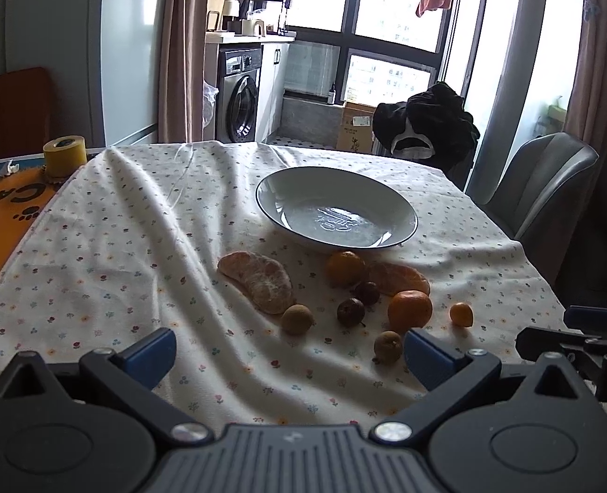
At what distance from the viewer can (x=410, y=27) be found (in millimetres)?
2384

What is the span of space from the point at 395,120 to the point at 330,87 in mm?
1776

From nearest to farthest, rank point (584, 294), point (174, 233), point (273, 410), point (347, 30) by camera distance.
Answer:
point (273, 410)
point (174, 233)
point (584, 294)
point (347, 30)

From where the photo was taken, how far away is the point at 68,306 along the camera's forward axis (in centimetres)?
27.7

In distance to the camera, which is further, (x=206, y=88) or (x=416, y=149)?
(x=206, y=88)

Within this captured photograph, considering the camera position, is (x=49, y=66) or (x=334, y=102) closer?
(x=49, y=66)

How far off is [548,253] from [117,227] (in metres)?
1.44

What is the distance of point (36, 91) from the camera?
0.79 meters

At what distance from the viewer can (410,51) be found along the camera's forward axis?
249.1 centimetres

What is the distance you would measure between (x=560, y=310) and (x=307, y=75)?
2975mm

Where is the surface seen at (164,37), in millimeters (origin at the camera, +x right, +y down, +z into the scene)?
(-516, -792, 1062)

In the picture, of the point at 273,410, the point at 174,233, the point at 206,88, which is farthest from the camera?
the point at 206,88

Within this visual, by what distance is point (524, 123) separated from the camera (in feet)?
3.94

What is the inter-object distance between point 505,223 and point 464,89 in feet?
3.46

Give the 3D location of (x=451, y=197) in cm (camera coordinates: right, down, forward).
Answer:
(28.0, -9.2, 61.1)

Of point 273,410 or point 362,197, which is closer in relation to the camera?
point 273,410

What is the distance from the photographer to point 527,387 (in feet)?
0.22

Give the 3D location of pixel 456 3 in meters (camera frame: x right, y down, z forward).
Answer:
(1.223, -1.901, 2.032)

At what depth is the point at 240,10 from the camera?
8.018 feet

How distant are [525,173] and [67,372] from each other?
1.51 metres

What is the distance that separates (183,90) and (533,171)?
1.43m

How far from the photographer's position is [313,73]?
9.278 feet

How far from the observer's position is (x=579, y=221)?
44.96 inches
